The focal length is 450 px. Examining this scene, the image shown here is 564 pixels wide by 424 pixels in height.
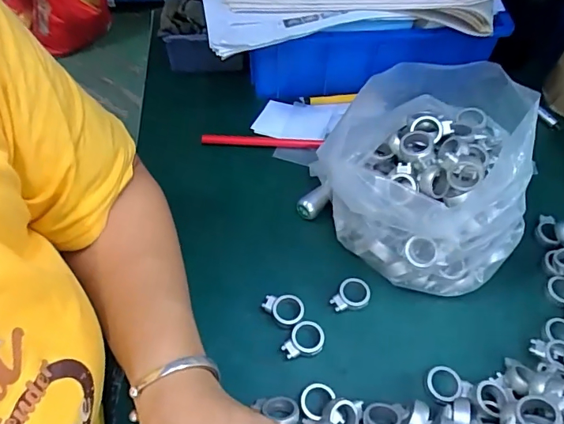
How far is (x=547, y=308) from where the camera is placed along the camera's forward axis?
0.374 m

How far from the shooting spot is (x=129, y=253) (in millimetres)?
294

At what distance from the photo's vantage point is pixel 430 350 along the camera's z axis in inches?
13.80

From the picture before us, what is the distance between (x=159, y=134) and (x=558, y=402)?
41.6cm

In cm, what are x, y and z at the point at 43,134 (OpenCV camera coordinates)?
(-12.3, -4.0, 23.1)

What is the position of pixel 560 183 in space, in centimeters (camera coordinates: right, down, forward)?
(30.1, -3.1, 48.5)

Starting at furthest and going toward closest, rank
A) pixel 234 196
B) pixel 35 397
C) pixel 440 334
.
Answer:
pixel 234 196 > pixel 440 334 > pixel 35 397

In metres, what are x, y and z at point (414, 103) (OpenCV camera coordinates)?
(0.119, -0.098, 0.403)

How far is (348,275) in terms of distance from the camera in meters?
0.384

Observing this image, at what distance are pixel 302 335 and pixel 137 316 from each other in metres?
0.139

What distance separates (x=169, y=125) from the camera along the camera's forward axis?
0.489m

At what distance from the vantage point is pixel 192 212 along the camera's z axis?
446 mm

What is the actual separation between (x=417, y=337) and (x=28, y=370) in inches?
10.56

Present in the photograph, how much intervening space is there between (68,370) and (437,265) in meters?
0.257

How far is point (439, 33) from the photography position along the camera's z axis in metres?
0.466

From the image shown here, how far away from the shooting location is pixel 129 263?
0.945ft

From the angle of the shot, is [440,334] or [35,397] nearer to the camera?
[35,397]

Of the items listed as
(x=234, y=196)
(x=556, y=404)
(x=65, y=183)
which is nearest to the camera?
(x=65, y=183)

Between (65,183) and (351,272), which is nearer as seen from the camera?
(65,183)

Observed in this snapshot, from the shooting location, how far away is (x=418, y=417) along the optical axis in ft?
1.003

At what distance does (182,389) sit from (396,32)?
0.405 m

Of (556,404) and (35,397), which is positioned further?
(556,404)

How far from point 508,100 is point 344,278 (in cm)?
20.3
